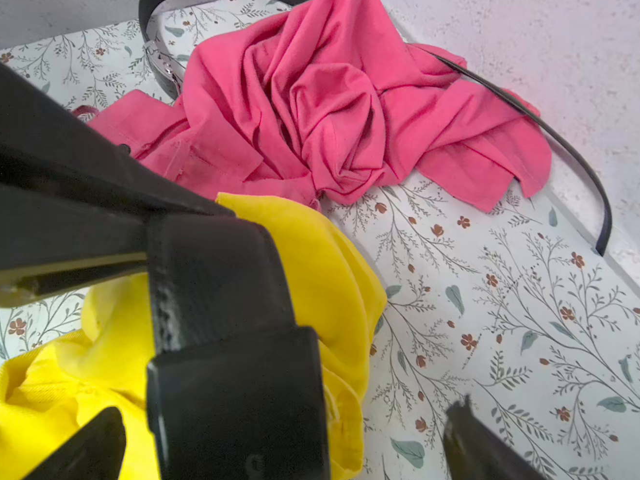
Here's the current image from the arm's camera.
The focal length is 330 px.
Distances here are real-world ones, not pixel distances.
Q: distance from point (516, 414) to point (541, 318)?
A: around 11 cm
Q: i need the depth for point (16, 444)
A: around 16 cm
Q: Between point (341, 203) and point (533, 210), what's the distance?
A: around 27 cm
Q: Of point (533, 210) and point (516, 414), which sits deeper in the scene?
A: point (533, 210)
Q: Distance of point (519, 413) relative to point (16, 444)?
A: around 42 cm
Q: Need depth of point (541, 318) from the camera.
A: around 41 cm
Q: I want to know how far point (421, 170) is from the camera.
A: around 46 cm
